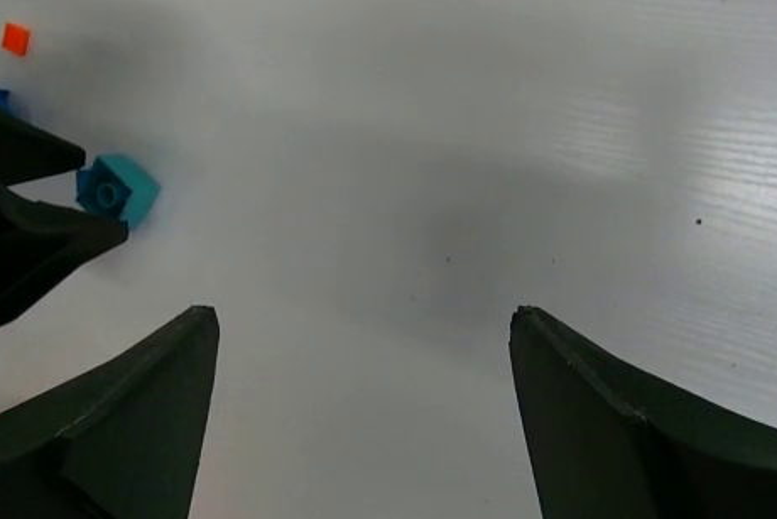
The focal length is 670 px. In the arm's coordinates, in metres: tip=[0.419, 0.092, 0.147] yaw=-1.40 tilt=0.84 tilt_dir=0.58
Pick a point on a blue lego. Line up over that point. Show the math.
Blue lego: at (117, 188)
Going straight down, the gripper lands at: (511, 234)
Gap right in the picture ≈ -0.206 m
Gap up in the picture ≈ 0.018 m
Picture right, in the arm's axes = (cos(yaw), sin(yaw)) = (cos(-1.40), sin(-1.40)) = (0.170, -0.985)
Picture up, in the arm's axes = (-sin(yaw), cos(yaw)) = (0.985, 0.170)
Move = gap right × picture right + gap up × picture up = -0.206 × (0.170, -0.985) + 0.018 × (0.985, 0.170) = (-0.017, 0.206) m
Goal = tip + move = (0.419, 0.092) + (-0.017, 0.206) = (0.402, 0.298) m
Length of the move = √((-0.017)² + 0.206²) = 0.207 m
Lined up to begin with (within 0.02 m)? 0.207 ≥ 0.02, so no
